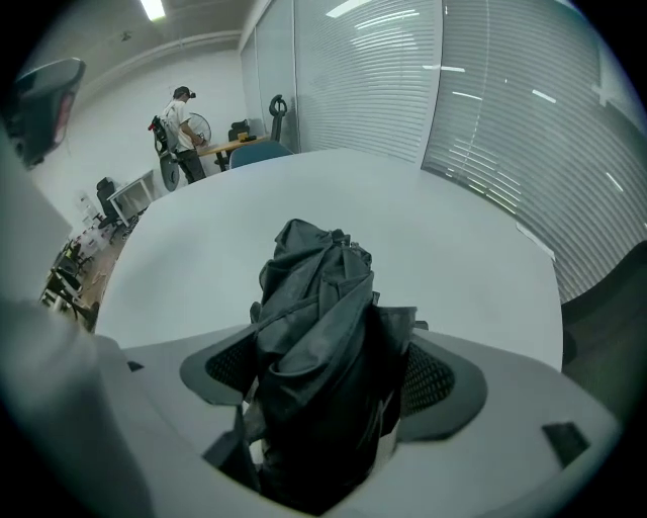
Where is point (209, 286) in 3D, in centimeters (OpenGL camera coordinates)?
(-15.5, -4.1, -17.5)

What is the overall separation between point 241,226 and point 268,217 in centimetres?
5.4

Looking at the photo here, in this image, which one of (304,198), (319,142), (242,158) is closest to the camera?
(304,198)

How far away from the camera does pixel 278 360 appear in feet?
0.240

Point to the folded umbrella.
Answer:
[314,305]

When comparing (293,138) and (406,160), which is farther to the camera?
(293,138)

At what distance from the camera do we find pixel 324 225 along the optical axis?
9.91 inches

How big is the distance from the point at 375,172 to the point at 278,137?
108.4 centimetres

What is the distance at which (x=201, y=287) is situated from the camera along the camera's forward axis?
173 millimetres

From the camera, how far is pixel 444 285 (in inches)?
6.42

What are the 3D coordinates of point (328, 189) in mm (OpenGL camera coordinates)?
(6, 157, -345)

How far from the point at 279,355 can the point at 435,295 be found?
17.7cm

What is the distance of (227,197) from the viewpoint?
0.347 metres

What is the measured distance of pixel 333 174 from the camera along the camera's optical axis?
16.50 inches

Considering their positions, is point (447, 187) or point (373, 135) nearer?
point (447, 187)

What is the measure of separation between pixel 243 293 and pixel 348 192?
29.5 cm

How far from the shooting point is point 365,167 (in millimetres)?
462

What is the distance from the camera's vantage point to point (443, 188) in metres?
0.368
